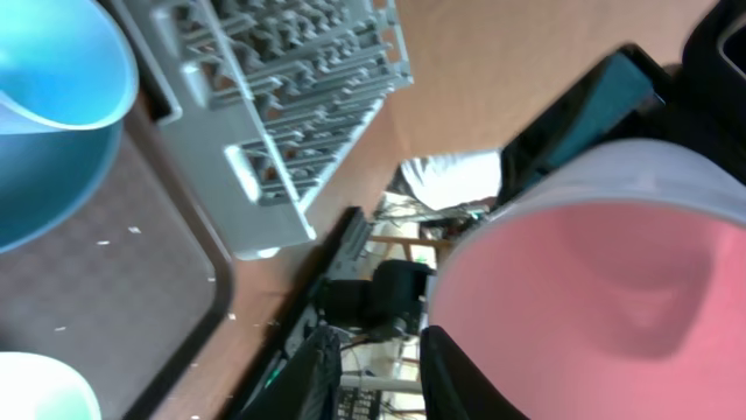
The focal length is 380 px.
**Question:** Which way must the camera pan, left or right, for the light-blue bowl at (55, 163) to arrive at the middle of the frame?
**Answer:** Left

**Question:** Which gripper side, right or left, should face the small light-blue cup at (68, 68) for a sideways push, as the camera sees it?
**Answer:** Left

